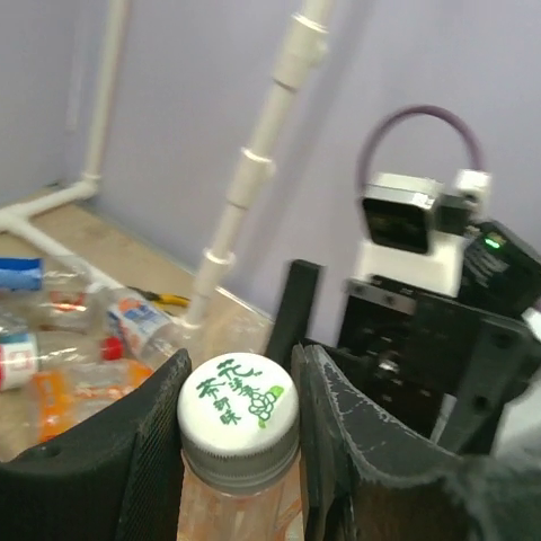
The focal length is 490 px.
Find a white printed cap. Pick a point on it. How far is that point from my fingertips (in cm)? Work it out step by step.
Where the fingertips would meet: at (253, 354), depth: about 14.8 cm
White printed cap: at (237, 395), depth: about 10.8 cm
Forward = object depth - fingertip depth = 10.8 - 14.8 = -4.0 cm
Right of the fingertips: about -0.1 cm
Down from the fingertips: about 0.3 cm
Distance = sqrt(forward^2 + right^2 + down^2) = sqrt((-4.0)^2 + (-0.1)^2 + 0.3^2) = 4.0 cm
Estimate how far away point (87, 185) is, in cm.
92.9
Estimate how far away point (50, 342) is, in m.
0.61
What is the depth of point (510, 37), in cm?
58.9
